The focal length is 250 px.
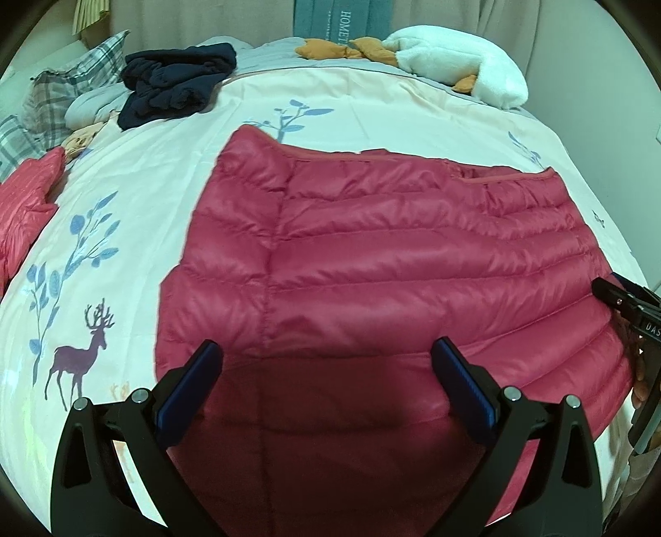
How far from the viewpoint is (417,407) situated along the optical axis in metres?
0.089

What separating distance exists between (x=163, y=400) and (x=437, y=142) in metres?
0.488

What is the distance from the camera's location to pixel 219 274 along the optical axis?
0.396ft

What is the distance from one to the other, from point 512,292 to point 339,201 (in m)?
0.112

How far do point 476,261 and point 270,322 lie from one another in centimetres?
10.6

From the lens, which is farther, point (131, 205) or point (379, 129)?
point (379, 129)

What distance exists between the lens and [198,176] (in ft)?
0.916

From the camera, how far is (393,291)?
11.0 centimetres

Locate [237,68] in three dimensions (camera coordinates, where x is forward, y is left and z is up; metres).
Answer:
(0.506, 0.248, 0.553)

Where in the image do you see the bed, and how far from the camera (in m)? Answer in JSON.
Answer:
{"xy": [136, 174], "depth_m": 0.292}

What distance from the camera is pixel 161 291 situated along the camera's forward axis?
0.142m

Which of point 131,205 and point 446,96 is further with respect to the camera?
point 446,96

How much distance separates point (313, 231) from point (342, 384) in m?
0.080

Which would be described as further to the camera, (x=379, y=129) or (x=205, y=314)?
(x=379, y=129)

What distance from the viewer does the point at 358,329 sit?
104mm

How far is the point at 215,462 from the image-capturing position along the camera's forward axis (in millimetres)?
75

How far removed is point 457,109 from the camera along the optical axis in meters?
0.485

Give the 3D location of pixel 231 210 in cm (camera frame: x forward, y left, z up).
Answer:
(14.8, 6.0, 3.6)
